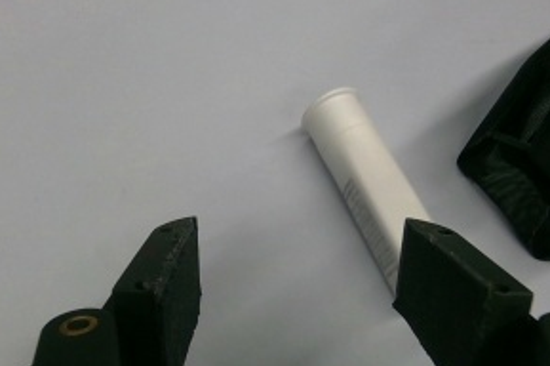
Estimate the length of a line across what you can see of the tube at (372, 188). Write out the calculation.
Physical size: about 2.4 cm
Opposite edges: (344, 203), (401, 173)
Size in pixels = sqrt((401 - 344)^2 + (203 - 173)^2) = 64 px
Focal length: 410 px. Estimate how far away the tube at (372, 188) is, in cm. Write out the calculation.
Depth = focal length * physical size / size in pixels = 410 * 2.4 / 64 = 15.4 cm
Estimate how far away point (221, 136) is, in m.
0.186
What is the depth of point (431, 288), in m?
0.085
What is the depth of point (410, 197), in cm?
15.1
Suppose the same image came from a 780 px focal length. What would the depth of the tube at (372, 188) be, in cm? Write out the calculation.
Depth = focal length * physical size / size in pixels = 780 * 2.4 / 64 = 29.2 cm
